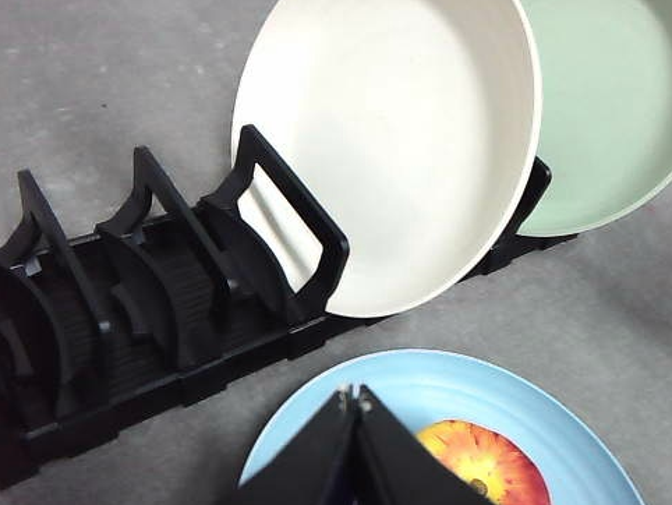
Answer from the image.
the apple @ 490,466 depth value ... 10.6in.
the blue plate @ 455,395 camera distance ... 13.6in.
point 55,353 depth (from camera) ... 11.7in.
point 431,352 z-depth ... 13.8in.
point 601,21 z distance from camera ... 17.1in.
